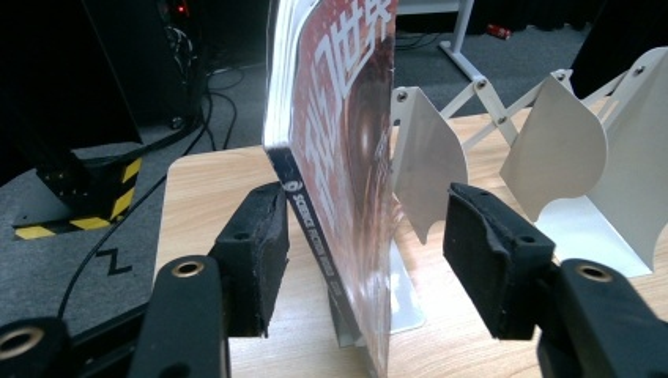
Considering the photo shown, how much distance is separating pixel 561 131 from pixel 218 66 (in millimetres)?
1774

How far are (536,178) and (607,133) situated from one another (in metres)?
0.113

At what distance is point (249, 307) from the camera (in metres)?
0.074

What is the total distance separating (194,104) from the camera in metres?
1.443

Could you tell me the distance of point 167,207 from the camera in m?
0.394

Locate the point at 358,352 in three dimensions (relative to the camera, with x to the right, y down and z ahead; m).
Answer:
(0.022, 0.140, 0.292)

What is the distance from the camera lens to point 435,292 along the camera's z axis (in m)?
0.328

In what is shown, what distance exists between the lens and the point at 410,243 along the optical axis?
364 millimetres

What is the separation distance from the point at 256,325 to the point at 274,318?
253 mm

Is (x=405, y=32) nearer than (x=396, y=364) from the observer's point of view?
No

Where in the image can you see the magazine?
(339, 158)

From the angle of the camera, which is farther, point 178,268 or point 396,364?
point 396,364

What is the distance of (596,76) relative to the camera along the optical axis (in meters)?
1.336

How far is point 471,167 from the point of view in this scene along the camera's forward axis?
1.444ft

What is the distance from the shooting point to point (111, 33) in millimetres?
1132

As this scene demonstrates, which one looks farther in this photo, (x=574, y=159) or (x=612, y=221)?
(x=612, y=221)

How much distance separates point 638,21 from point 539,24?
1.207m

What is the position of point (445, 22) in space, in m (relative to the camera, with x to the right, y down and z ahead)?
(0.716, -1.058, 2.160)
